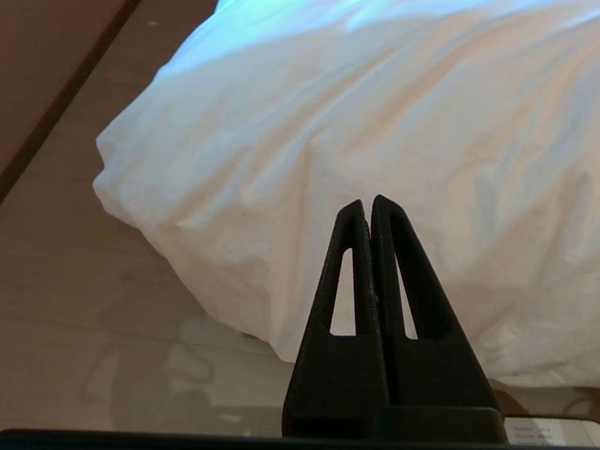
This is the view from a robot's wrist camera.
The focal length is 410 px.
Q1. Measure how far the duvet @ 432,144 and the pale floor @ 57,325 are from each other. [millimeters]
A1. Roughly 947 mm.

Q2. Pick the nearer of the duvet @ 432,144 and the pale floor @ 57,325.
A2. The duvet, by the look of it.

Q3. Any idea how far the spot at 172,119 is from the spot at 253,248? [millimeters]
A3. Close to 193 mm.

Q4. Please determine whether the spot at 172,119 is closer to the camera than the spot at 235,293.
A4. Yes

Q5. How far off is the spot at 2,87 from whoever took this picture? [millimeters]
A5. I'd say 1118 mm.

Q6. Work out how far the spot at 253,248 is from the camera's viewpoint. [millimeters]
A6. Looks like 512 mm.

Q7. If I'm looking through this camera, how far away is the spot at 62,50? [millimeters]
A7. Roughly 1312 mm.

